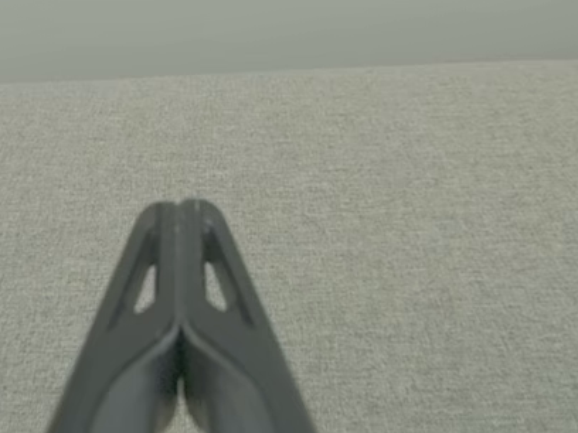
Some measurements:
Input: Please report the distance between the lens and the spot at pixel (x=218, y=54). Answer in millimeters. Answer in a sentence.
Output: The estimated depth of the spot at pixel (x=218, y=54) from the camera is 709 mm.
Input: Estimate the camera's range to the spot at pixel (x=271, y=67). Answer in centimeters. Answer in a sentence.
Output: The estimated depth of the spot at pixel (x=271, y=67) from the camera is 72.3 cm.
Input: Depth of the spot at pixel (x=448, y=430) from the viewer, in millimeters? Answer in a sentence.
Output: The distance between the lens and the spot at pixel (x=448, y=430) is 257 mm.
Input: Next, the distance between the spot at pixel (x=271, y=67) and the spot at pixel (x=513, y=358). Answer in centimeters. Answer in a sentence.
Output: The vector from the spot at pixel (x=271, y=67) to the spot at pixel (x=513, y=358) has a length of 49.9 cm.
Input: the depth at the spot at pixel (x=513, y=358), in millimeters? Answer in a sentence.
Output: The spot at pixel (x=513, y=358) is at a depth of 281 mm.
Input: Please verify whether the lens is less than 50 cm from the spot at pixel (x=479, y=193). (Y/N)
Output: Y
